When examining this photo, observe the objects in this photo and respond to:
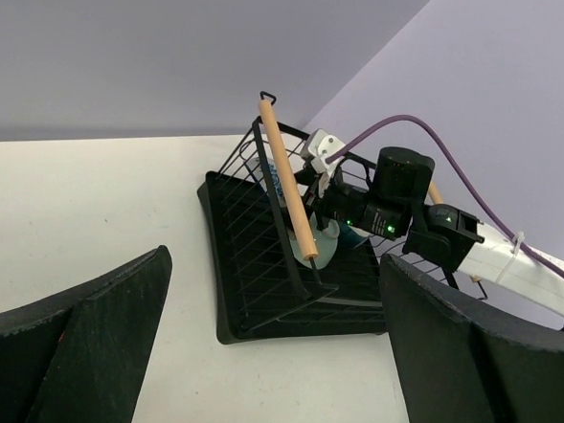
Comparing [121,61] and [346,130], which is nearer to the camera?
[121,61]

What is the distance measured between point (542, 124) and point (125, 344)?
0.846m

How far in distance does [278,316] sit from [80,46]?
0.417 metres

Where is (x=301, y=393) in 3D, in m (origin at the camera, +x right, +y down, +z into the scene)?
(0.030, 0.287, 0.584)

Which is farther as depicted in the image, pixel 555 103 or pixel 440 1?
pixel 440 1

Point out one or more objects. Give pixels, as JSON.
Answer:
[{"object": "rack", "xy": [261, 271]}]

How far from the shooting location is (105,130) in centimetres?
62.2

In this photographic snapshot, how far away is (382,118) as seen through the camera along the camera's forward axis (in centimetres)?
90.5

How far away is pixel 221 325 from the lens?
0.540 meters

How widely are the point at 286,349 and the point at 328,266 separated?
7.21 inches

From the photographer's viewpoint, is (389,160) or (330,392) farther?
(330,392)

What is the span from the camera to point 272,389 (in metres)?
0.558

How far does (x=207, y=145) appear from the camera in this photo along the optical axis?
0.761m

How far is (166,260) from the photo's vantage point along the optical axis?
14.8 cm

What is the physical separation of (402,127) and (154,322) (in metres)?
0.850

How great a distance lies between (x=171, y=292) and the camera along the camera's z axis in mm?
541

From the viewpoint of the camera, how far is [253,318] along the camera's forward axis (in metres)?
0.544

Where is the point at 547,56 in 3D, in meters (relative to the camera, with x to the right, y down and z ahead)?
(0.500, -0.291, 0.691)
